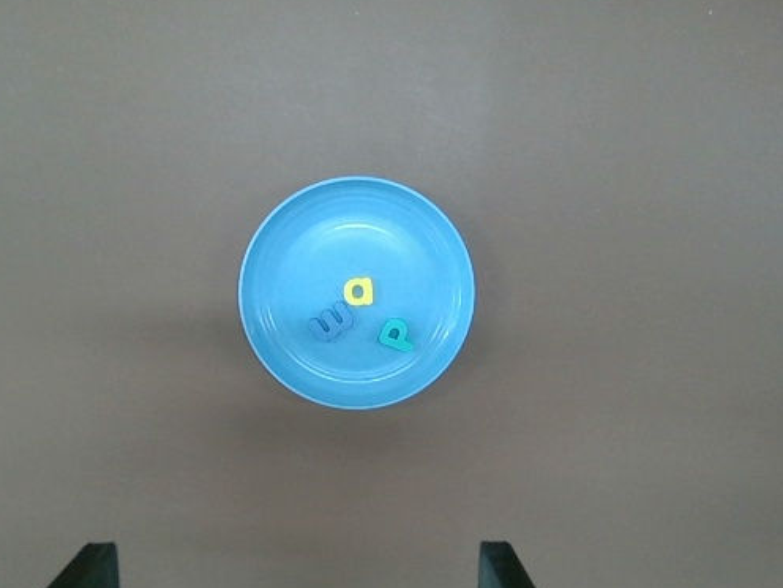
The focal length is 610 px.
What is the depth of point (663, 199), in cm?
52.0
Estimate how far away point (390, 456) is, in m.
0.566
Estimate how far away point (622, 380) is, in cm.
55.1
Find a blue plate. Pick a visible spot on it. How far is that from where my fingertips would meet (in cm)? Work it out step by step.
Where the fingertips would meet: pixel (301, 556), depth ≈ 16.4 cm
Blue plate: pixel (351, 242), depth ≈ 52.3 cm
Ahead = object depth − fingertip depth = 52.3 − 16.4 = 35.9 cm
Right of the fingertips ≈ 2.0 cm
Down from the fingertips ≈ -13.2 cm
Distance = √(ahead² + right² + down²) = √(35.9² + 2.0² + (-13.2)²) = 38.3 cm
